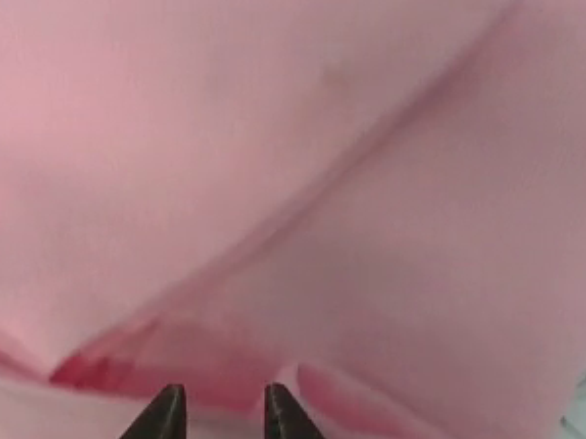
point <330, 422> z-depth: 16.4 centimeters.
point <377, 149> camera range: 16.4 centimeters.
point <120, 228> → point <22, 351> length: 3.9 centimeters.
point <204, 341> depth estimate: 17.5 centimeters.
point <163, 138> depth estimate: 16.9 centimeters.
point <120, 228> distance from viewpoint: 17.2 centimeters.
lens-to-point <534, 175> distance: 15.8 centimeters.
